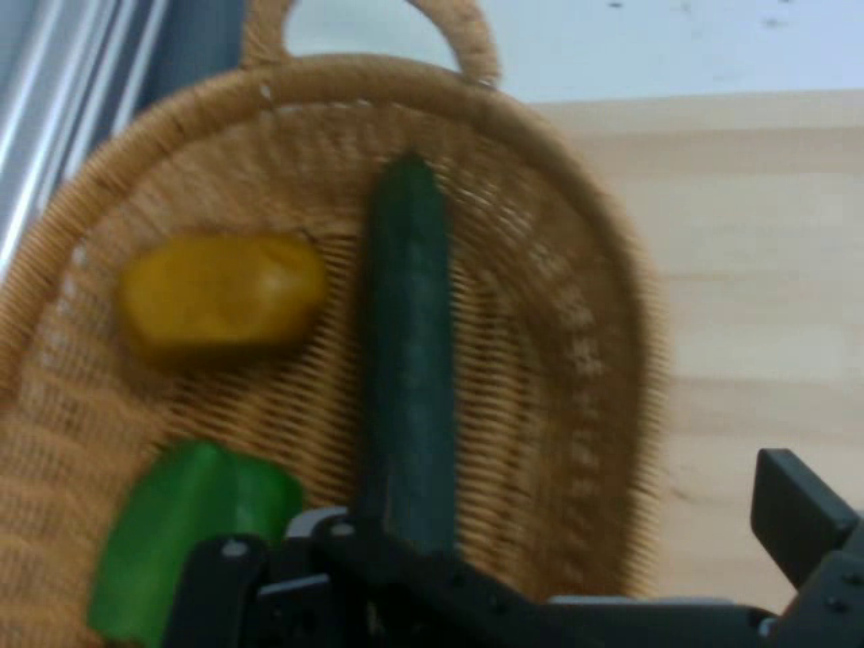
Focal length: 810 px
(1) Which side of the green vegetable @ [409, 411], right or left in the camera view, faces away from the yellow potato-like vegetable @ [205, 300]? Format: JSON
Solution: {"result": "right"}
(2) In the camera's image, would moving the yellow potato-like vegetable @ [205, 300] straight to the right head it toward the green vegetable @ [409, 411]? Format: JSON
Solution: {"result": "yes"}
(3) When handing tools across in bottom-to-top image order, which of the yellow potato-like vegetable @ [205, 300] or the green vegetable @ [409, 411] passes over first? Format: JSON
Solution: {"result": "the green vegetable"}
(4) If we cropped this photo down to only its right half, would the part of the basket @ [277, 145] still be in it? Format: JSON
Solution: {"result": "no"}
